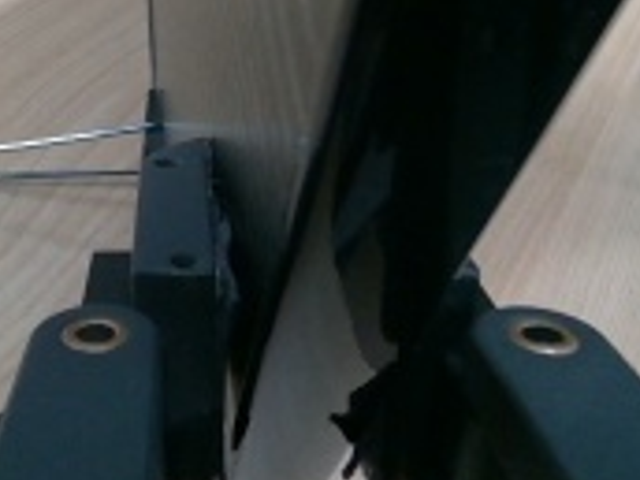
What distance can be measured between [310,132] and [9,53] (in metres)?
0.268

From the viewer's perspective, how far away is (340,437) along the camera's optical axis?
0.088 metres

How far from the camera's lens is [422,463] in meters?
0.089

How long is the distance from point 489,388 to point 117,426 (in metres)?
0.033

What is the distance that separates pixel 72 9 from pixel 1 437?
0.293m

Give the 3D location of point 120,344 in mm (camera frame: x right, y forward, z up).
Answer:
(-19, 74, -10)

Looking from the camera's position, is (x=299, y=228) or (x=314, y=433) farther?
(x=314, y=433)

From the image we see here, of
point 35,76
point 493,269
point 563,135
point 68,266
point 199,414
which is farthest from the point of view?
point 563,135

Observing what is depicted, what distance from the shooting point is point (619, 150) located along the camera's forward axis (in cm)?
44.8

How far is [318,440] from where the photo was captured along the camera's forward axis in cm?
9.0

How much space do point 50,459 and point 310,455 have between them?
39mm

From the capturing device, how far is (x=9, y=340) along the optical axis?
0.771 ft

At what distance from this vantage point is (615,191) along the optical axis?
426mm

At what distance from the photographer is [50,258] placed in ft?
0.839

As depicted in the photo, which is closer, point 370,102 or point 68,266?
point 370,102

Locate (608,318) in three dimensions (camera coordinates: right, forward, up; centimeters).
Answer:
(12.0, 37.1, -3.3)

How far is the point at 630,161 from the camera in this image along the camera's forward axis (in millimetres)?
447
